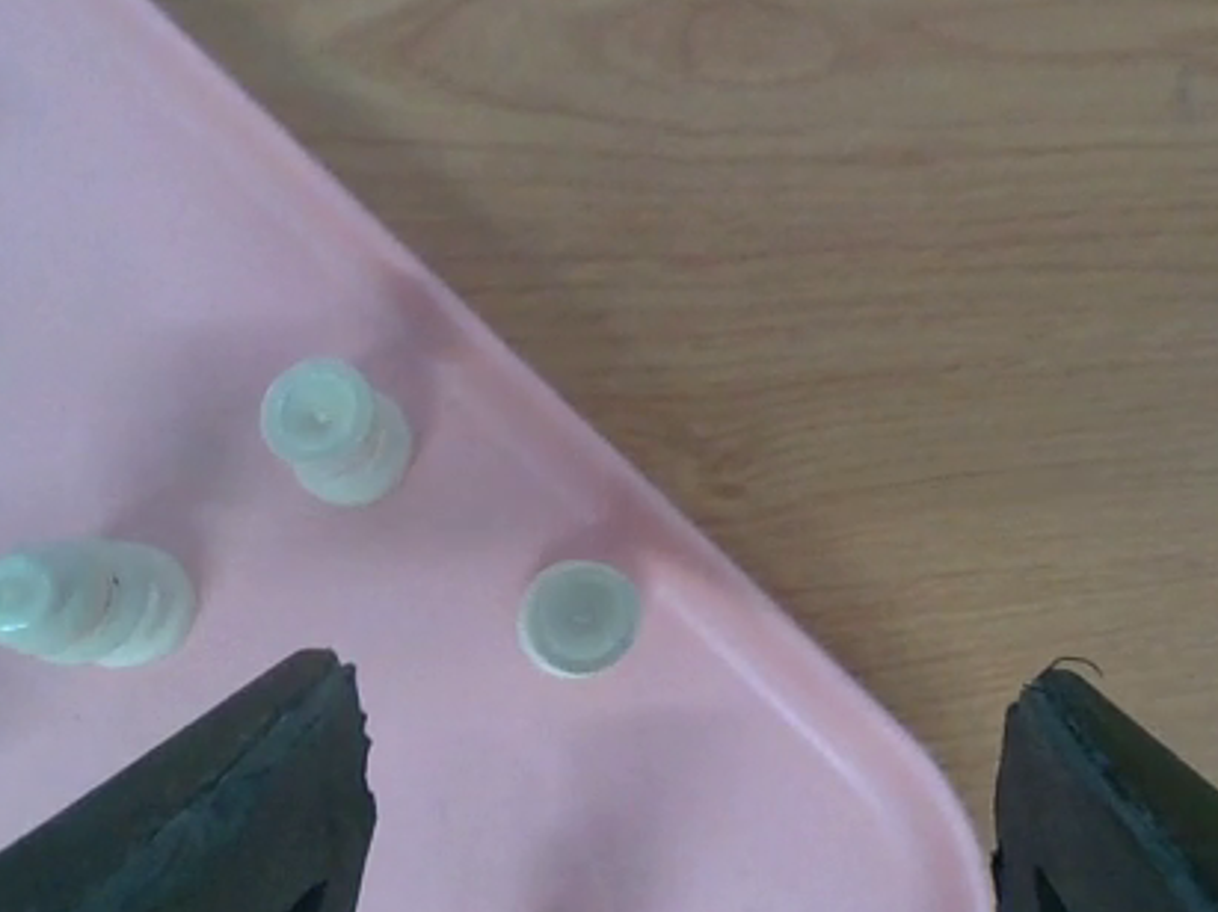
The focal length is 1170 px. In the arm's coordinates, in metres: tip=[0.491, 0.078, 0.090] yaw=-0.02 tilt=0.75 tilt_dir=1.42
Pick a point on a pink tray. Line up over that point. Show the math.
Pink tray: at (712, 809)
Where the gripper would land: (635, 706)
Offset right in the picture ~ 0.011 m
Offset up in the picture ~ -0.014 m
Picture right, in the arm's axes = (cos(yaw), sin(yaw)) = (cos(-0.02), sin(-0.02)) = (1.000, -0.020)
Picture up, in the arm's axes = (-sin(yaw), cos(yaw)) = (0.020, 1.000)
Move = offset right * picture right + offset up * picture up = 0.011 * (1.000, -0.020) + (-0.014) * (0.020, 1.000) = (0.011, -0.014) m
Target = tip + move = (0.491, 0.078) + (0.011, -0.014) = (0.502, 0.064) m
Distance to move = sqrt(0.011**2 + (-0.014)**2) = 0.018 m
Lined up before the move (within 0.02 m)? 0.018 < 0.02, so yes
